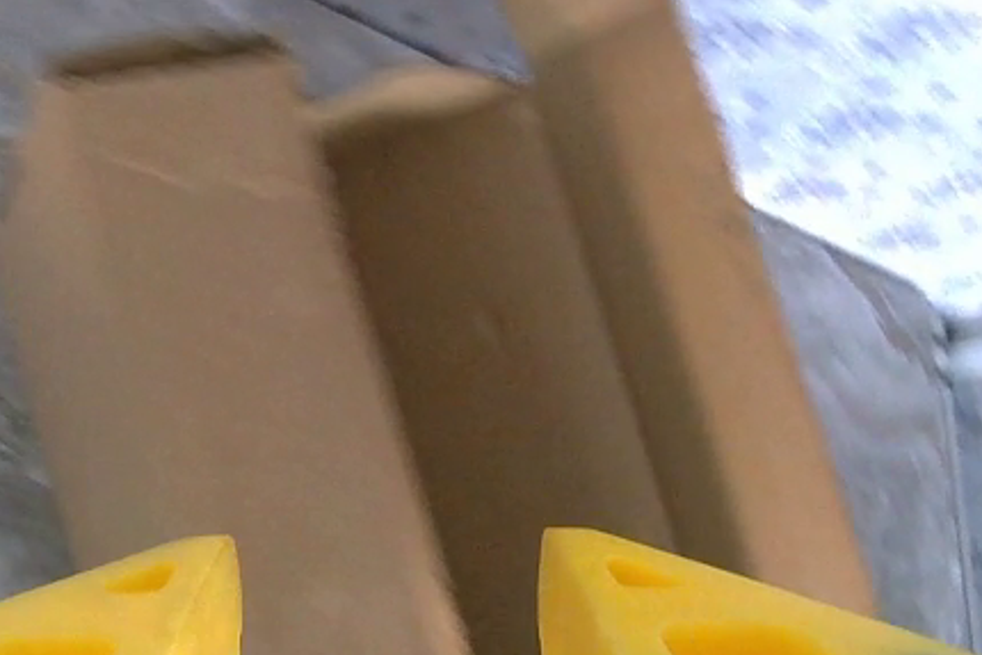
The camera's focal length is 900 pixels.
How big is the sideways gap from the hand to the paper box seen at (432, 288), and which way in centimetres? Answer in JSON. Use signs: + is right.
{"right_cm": 1.6}
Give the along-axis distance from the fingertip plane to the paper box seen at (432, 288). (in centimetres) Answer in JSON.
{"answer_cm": 18.4}
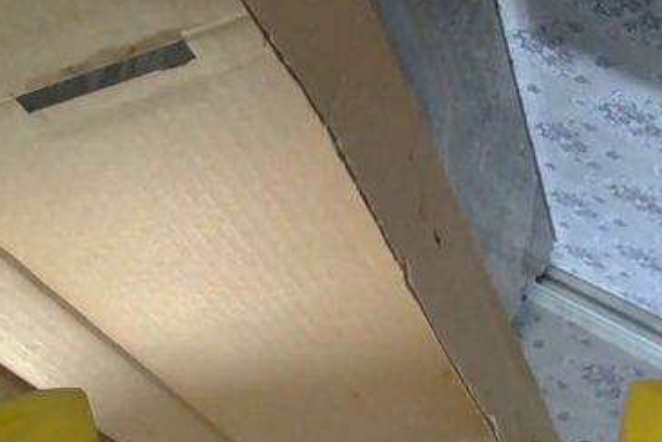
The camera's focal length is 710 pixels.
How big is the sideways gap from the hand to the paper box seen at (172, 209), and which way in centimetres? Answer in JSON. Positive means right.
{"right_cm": -6.0}
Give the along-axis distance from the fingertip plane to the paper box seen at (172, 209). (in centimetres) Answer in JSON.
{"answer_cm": 13.7}
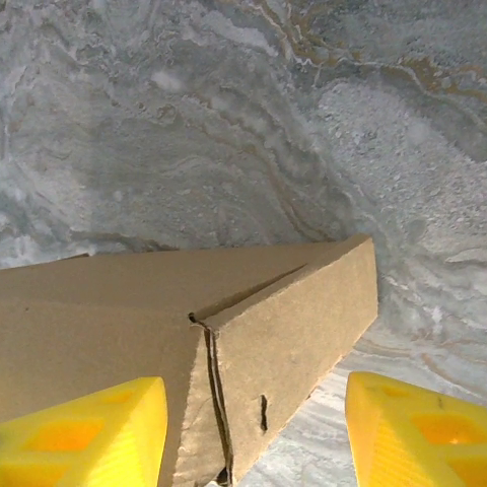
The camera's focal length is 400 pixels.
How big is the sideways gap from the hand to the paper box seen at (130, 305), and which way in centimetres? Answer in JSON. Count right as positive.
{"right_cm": -4.1}
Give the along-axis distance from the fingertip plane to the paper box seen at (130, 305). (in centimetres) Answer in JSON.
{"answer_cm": 4.1}
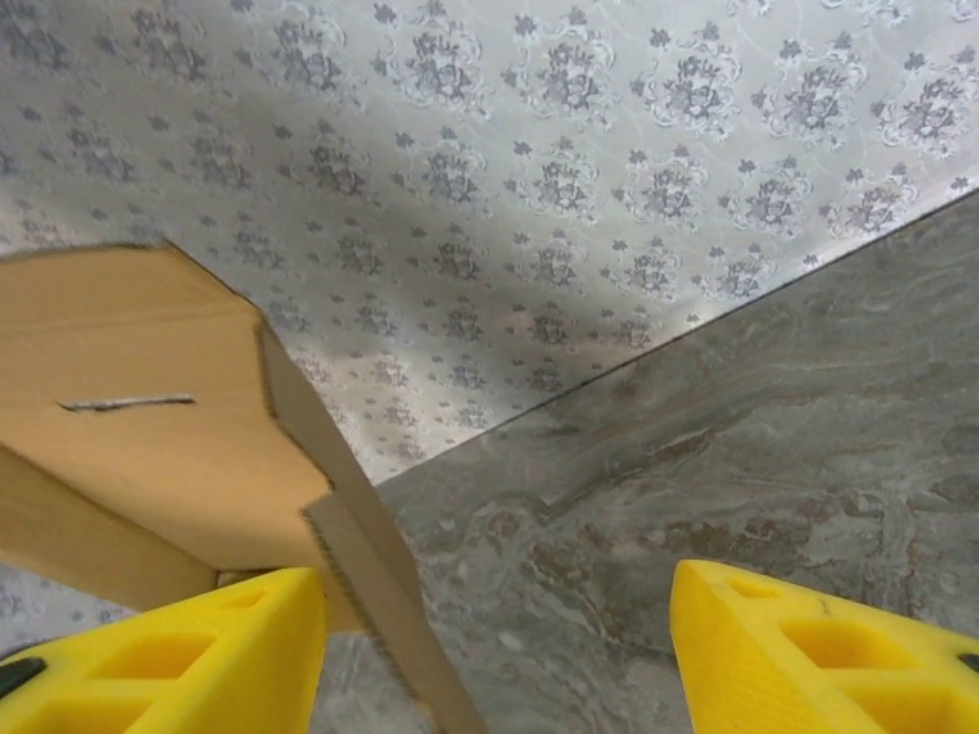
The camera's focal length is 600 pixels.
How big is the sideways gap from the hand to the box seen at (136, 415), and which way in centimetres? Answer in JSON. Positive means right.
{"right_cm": -15.9}
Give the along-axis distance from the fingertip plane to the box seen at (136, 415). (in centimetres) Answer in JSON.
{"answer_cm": 16.2}
